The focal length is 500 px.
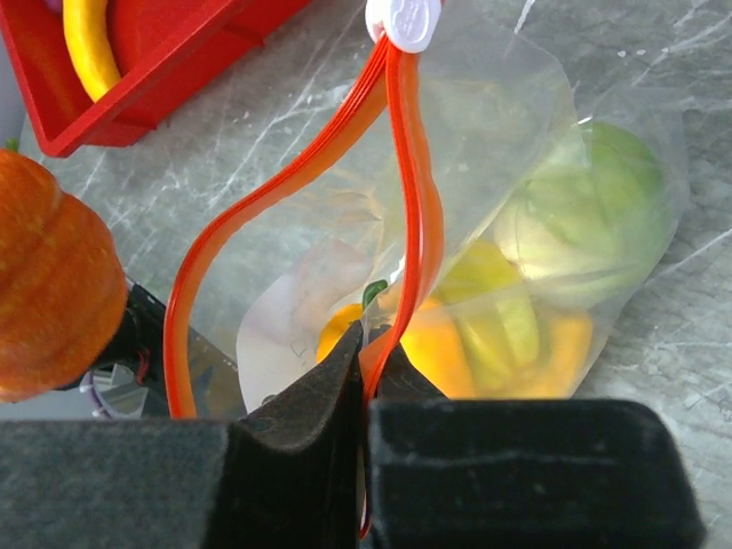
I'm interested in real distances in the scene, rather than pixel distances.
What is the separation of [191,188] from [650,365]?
1.350 ft

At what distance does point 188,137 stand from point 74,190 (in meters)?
0.182

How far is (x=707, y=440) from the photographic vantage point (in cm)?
29.4

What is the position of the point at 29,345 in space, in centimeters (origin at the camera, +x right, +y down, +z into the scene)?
(-8.2, 1.7, 12.4)

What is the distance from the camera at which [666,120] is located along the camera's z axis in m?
0.289

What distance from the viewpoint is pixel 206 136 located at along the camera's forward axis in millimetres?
464

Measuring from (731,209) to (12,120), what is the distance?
741mm

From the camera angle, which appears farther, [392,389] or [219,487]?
[392,389]

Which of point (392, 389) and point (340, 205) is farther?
point (340, 205)

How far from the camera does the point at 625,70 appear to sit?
0.977 feet

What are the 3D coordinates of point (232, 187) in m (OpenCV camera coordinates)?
(-0.120, -0.079, 0.455)

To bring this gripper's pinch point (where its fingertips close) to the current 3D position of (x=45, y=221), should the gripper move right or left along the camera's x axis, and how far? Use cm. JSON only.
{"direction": "left", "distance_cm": 7.8}

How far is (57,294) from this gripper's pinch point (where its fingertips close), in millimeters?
82

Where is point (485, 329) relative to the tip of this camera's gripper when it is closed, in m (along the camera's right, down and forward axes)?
(0.058, 0.010, 0.097)

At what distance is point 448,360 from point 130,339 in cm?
38.7

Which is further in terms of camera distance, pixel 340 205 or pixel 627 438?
pixel 340 205

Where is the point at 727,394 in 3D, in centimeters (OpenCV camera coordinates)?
(21.9, 7.2, 28.7)

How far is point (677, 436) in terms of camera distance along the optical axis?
11.89 inches

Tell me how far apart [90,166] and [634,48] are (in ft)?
1.722

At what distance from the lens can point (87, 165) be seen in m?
0.547

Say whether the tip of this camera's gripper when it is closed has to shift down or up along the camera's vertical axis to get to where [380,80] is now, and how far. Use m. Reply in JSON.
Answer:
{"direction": "up", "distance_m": 0.064}

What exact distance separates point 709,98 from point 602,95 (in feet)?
0.195

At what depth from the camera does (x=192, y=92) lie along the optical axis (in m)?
0.459

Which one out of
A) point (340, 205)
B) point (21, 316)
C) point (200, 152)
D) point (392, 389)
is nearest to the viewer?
point (392, 389)

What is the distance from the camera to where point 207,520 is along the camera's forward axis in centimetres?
3.2

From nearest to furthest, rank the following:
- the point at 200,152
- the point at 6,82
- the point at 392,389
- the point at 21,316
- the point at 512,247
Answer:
1. the point at 392,389
2. the point at 21,316
3. the point at 512,247
4. the point at 200,152
5. the point at 6,82

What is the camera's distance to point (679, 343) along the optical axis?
0.297 metres
